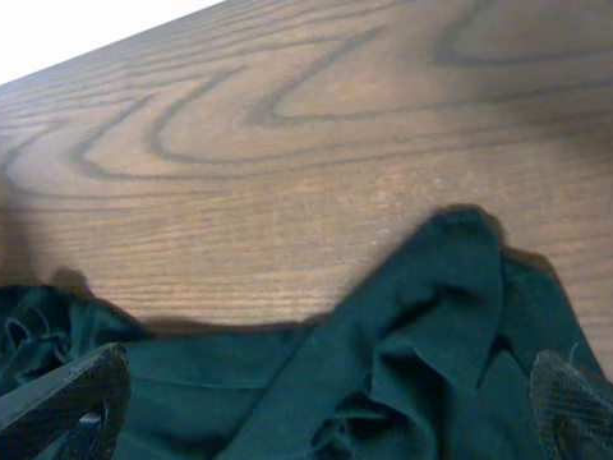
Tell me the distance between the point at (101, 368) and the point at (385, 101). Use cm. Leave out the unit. 23.3
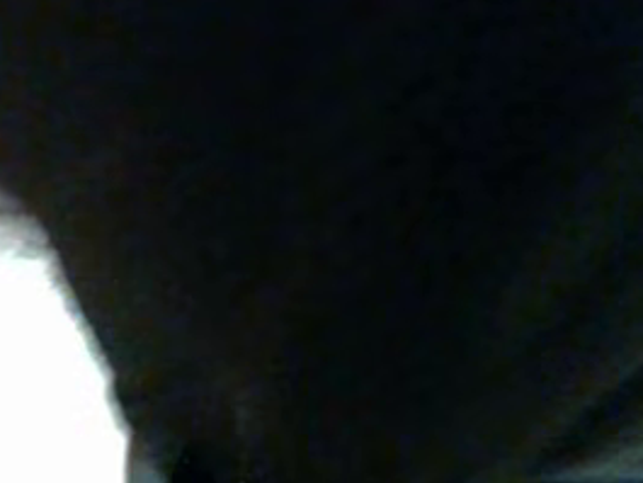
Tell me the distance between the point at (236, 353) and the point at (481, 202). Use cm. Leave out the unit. 3.7
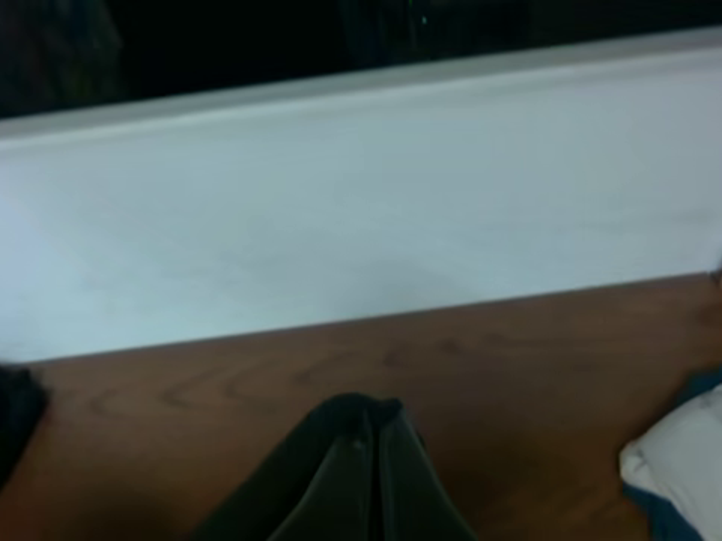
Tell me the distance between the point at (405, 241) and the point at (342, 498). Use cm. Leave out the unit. 64.5
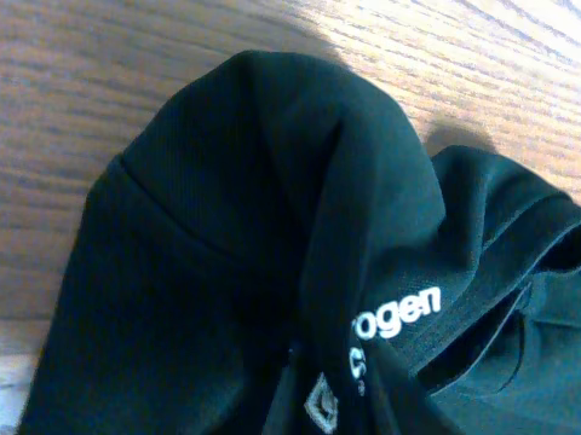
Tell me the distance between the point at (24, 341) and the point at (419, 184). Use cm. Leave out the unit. 11.2
